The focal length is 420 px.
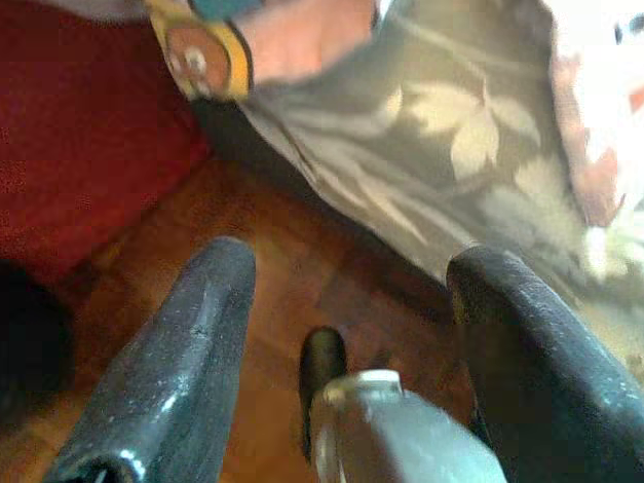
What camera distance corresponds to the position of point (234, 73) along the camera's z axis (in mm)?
268

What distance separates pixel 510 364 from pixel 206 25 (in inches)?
10.29

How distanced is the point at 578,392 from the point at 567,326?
11 millimetres

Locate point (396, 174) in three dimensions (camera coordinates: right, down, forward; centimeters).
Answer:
(6.0, -5.3, 32.8)

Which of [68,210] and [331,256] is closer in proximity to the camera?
[68,210]

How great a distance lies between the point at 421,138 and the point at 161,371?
26.7cm

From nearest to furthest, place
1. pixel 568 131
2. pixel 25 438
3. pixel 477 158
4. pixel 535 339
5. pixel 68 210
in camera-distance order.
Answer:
pixel 535 339, pixel 568 131, pixel 477 158, pixel 68 210, pixel 25 438

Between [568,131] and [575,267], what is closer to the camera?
[568,131]

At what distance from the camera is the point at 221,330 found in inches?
2.62

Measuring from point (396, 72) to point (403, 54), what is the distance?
0.011 metres

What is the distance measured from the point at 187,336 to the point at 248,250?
3.6 centimetres

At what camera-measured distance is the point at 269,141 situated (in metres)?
0.410

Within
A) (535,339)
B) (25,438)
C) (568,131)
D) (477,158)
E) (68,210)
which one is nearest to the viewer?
(535,339)

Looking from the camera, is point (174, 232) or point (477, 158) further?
point (174, 232)

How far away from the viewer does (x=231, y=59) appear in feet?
0.863

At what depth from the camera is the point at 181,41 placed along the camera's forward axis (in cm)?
26.5

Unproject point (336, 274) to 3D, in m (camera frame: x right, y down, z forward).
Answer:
(0.023, 0.054, 0.668)

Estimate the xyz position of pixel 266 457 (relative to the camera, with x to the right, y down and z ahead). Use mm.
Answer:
(-85, 330, 622)

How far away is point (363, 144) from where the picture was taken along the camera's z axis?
12.52 inches

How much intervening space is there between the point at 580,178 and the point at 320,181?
0.226 m

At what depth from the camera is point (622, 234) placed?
275mm

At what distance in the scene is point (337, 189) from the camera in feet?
1.316

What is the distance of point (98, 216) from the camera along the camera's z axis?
547 mm
